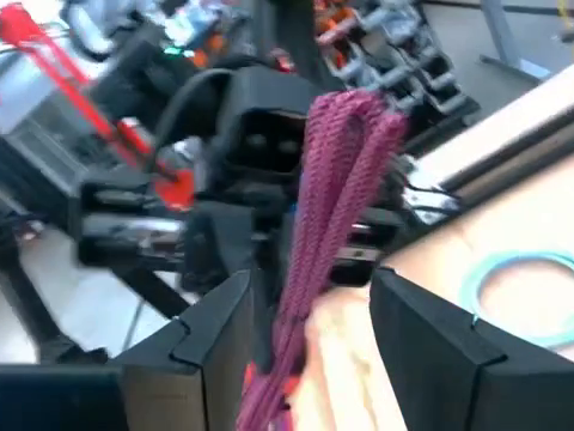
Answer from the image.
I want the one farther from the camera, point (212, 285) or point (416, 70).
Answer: point (416, 70)
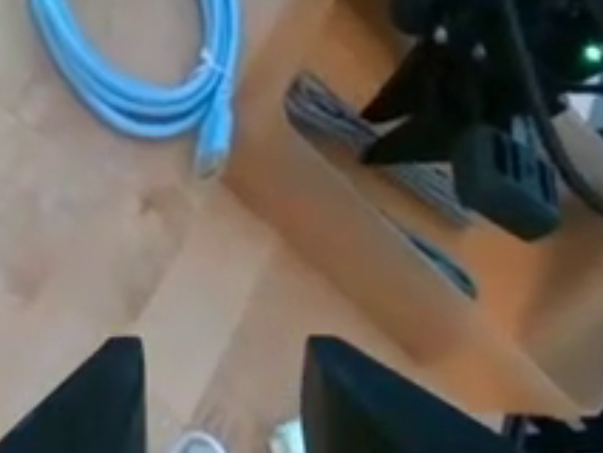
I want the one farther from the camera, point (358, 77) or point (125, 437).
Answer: point (358, 77)
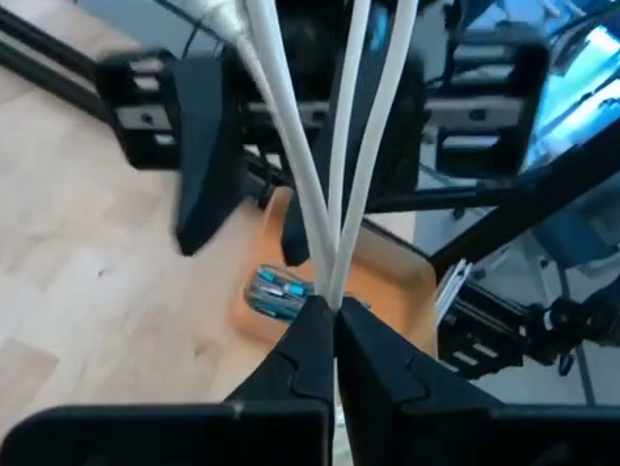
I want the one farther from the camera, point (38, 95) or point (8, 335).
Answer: point (38, 95)
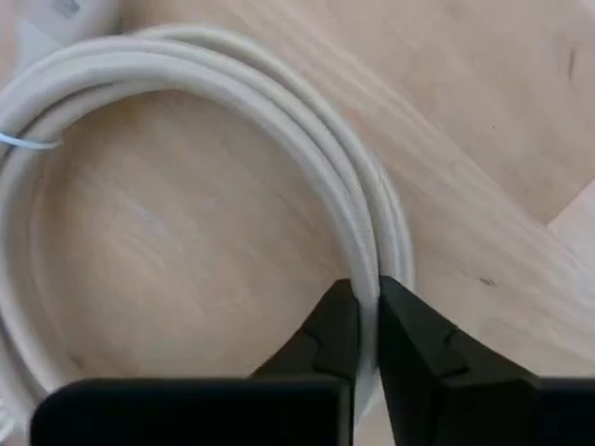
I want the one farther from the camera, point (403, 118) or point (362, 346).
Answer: point (403, 118)
